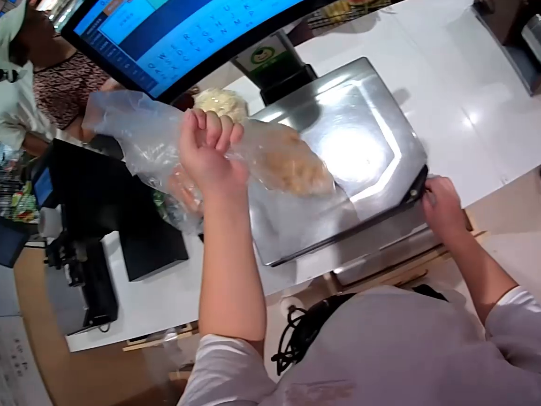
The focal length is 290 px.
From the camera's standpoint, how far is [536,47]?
380 millimetres

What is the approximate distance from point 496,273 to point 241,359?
413mm

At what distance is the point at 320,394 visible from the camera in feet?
0.773

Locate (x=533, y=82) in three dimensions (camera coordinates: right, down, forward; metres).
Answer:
(0.634, -0.304, 0.441)

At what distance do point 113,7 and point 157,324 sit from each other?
0.918m

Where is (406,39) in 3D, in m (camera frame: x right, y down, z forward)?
(0.340, -0.435, 0.607)

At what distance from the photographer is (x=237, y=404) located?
0.241 meters

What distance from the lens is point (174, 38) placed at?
1.187 ft

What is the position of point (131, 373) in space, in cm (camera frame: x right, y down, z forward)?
(-65.4, 74.0, 101.4)

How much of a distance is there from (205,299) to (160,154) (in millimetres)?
197

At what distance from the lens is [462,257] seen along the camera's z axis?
402mm

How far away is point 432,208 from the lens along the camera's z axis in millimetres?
452

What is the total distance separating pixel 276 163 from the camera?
1.426 feet

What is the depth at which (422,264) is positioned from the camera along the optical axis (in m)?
0.633

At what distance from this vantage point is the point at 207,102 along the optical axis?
0.698 meters

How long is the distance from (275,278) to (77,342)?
1141 millimetres

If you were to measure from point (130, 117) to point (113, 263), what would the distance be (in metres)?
0.825

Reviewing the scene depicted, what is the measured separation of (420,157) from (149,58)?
481 millimetres
